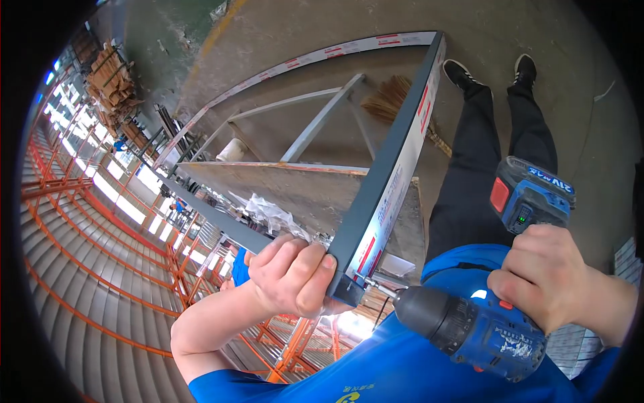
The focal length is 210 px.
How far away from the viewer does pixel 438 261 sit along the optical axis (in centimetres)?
41.7

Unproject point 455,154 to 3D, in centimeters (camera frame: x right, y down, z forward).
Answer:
(39.1, -18.2, 57.6)

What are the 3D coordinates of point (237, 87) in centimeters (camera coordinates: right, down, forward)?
(-91.5, -113.0, 149.4)

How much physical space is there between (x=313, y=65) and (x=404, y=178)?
1214mm

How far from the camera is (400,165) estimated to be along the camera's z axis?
239 millimetres

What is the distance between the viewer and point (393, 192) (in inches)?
9.29

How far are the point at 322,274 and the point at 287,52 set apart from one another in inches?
55.44

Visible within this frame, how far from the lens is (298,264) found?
16.2 cm

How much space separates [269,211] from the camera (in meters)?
1.135

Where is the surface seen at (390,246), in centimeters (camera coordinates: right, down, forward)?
(21.9, 14.8, 81.1)

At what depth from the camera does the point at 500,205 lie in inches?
7.38

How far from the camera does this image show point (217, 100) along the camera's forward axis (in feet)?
6.090

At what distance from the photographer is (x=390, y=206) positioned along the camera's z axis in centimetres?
23.5

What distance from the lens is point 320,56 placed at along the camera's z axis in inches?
36.97
